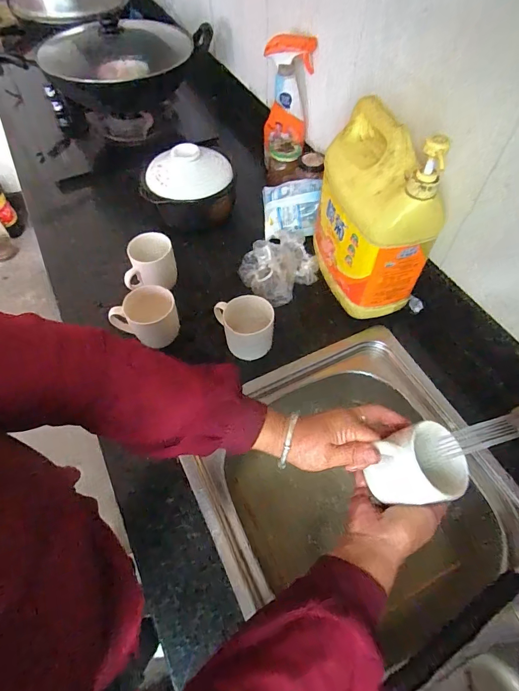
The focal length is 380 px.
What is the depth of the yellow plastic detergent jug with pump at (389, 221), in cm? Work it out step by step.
Opposite edges: (382, 101), (352, 316)
Actual size ≈ 33.5 cm
Size in the image = √((382 − 352)² + (316 − 101)²) = 217 px
Distance from the camera = focal length × actual size / size in the image = 380 × 33.5 / 217 = 58.7 cm
